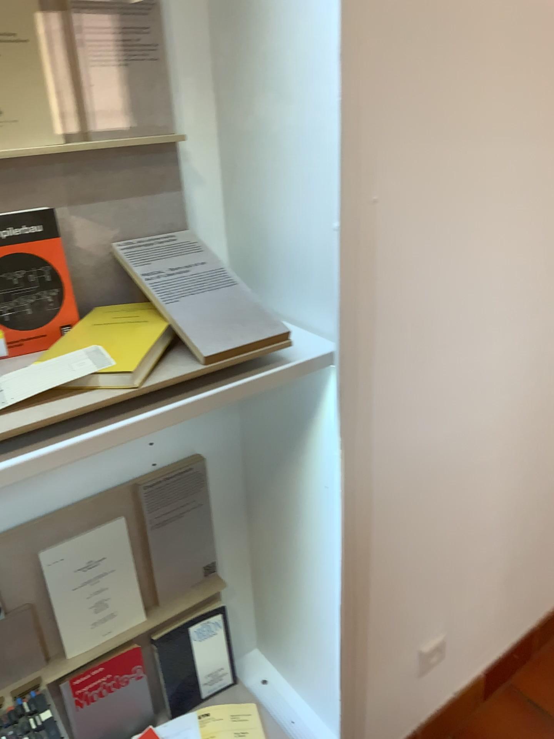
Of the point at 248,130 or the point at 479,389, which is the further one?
the point at 479,389

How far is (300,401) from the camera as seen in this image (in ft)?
3.73

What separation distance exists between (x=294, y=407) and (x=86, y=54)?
0.67 meters

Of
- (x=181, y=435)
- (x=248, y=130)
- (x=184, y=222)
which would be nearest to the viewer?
(x=248, y=130)

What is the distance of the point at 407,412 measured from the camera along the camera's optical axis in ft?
3.48

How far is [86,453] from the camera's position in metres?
0.77

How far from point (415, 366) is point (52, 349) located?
58 cm

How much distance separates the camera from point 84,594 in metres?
1.21

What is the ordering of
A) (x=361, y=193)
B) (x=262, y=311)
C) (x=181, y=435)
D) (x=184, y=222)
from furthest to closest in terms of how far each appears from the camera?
(x=181, y=435), (x=184, y=222), (x=262, y=311), (x=361, y=193)

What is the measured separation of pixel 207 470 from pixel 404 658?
0.57 meters

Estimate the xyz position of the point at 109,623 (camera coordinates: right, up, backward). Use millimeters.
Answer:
(-344, -542, -1271)

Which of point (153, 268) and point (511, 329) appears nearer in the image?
point (153, 268)

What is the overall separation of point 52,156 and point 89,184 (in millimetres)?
66

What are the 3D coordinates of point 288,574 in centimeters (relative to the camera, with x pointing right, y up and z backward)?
(3, -48, -137)

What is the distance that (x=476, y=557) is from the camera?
1.40 m

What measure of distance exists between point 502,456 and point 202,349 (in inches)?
31.1

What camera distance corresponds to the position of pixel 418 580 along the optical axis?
1.27 metres

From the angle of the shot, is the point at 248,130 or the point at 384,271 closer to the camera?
the point at 384,271

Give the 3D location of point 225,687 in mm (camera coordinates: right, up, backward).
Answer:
(-125, -800, -1508)

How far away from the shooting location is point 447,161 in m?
0.96

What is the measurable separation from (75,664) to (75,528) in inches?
11.2

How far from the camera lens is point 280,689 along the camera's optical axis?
1.48 m

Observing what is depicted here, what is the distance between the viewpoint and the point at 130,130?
973 millimetres
